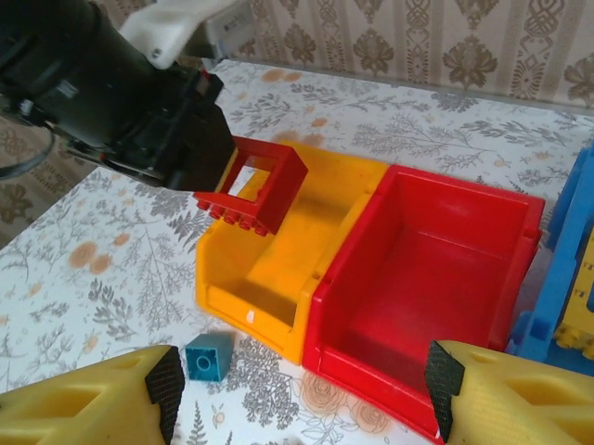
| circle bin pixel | Not in view |
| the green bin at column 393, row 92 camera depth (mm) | No green bin visible |
| red bin pixel | column 419, row 278 |
